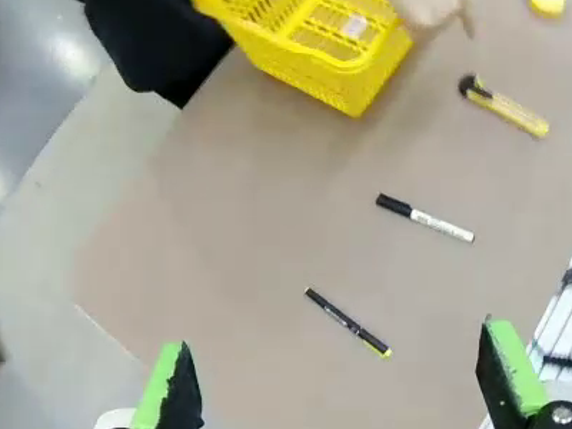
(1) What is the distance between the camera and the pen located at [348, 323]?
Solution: 635 mm
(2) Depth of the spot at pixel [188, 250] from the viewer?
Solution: 707 mm
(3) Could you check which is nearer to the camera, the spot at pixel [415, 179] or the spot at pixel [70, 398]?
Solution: the spot at pixel [415, 179]
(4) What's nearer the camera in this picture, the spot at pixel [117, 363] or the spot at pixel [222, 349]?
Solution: the spot at pixel [222, 349]
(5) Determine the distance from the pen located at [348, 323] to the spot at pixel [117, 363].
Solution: 1231 mm
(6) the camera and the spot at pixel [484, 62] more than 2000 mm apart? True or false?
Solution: false
